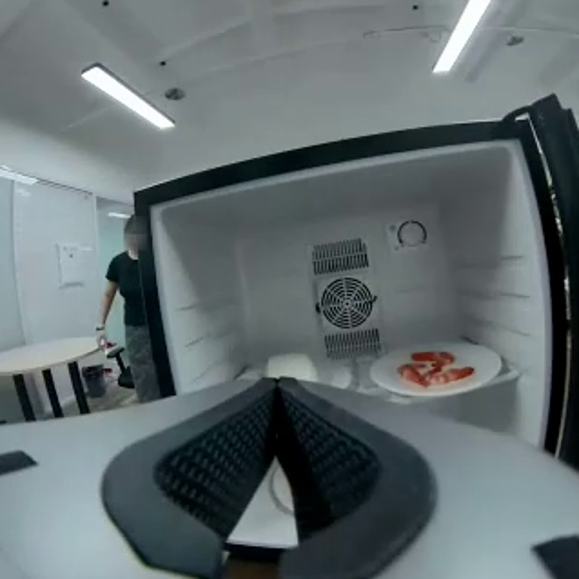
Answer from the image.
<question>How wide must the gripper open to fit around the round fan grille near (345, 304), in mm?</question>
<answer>Approximately 84 mm.</answer>
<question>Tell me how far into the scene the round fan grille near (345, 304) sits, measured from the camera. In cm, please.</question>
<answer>I'd say 44.2 cm.</answer>
